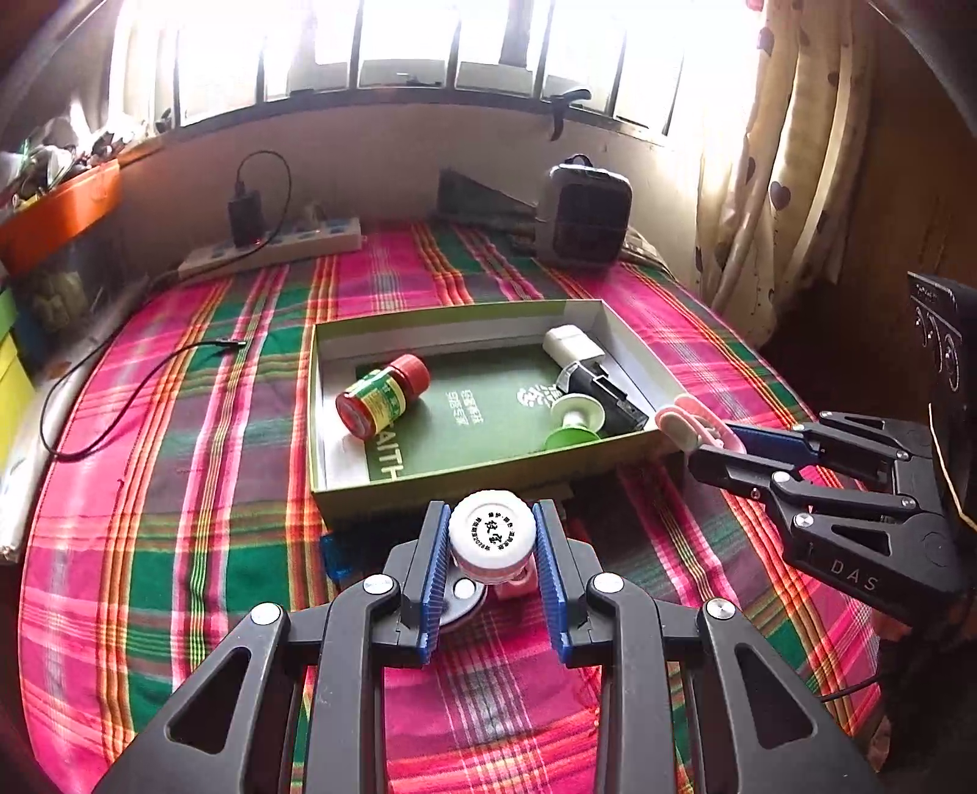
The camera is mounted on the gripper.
Does the power strip come before or after the image centre in a left-to-right scan?
Answer:
before
Discarding the one that sits higher in the picture, which of the power strip or the red-capped bottle at (378, 398) is kept?
Answer:
the red-capped bottle
If a robot cleared objects in order of distance from the camera, nearest first, would the power strip be cleared before the red-capped bottle at (378, 398)?
Answer:
no
Say someone nudges the power strip straight toward the middle of the picture. Would it slide left or right?
Answer:
right
If the rule is 'grab the red-capped bottle at (378, 398) unless it is farther from the camera than the power strip', should the red-capped bottle at (378, 398) be grabbed?
Answer:
yes
